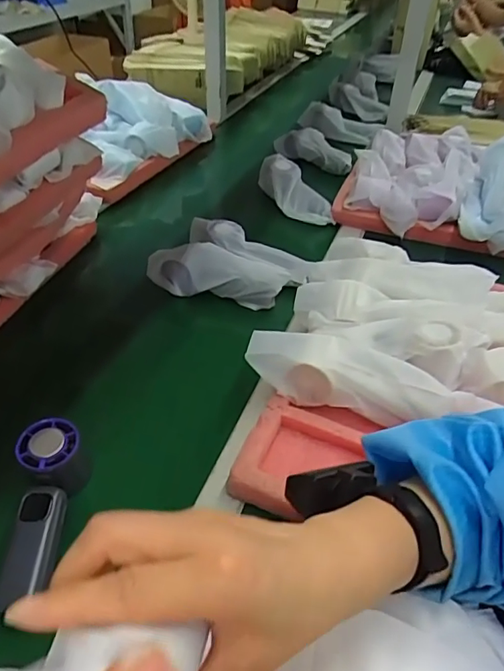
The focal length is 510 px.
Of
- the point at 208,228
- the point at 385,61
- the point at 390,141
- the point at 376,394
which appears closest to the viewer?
the point at 376,394

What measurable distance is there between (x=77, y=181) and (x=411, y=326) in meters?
0.463

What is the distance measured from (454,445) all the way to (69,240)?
0.629 meters

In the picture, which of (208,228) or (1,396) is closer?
(208,228)

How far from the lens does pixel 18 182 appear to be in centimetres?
57.5

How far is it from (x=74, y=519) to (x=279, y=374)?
0.375 m

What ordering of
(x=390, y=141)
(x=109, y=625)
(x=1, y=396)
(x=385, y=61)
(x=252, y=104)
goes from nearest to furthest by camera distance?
(x=109, y=625) < (x=1, y=396) < (x=390, y=141) < (x=252, y=104) < (x=385, y=61)

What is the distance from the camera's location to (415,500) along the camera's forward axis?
0.316 m

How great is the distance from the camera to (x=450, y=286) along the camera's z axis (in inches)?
23.60

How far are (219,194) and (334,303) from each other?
84.9 cm

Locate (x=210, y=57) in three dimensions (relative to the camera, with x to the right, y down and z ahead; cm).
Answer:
(-9.2, -62.4, 113.5)

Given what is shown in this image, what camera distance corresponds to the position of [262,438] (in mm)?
477

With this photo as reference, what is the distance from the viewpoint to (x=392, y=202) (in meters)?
0.815

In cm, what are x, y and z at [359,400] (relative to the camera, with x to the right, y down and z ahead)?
(10.5, 6.3, 49.3)

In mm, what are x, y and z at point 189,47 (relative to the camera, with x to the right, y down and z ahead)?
(-169, -778, 1369)

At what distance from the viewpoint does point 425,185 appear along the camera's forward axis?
2.768 feet

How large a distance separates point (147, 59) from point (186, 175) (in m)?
0.359

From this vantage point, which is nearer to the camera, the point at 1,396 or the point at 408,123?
the point at 1,396

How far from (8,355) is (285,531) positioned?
2.444 feet

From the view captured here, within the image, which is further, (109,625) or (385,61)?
(385,61)

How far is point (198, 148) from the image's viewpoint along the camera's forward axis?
110.2cm

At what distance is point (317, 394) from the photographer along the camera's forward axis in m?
0.503

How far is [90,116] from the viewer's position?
0.623 metres
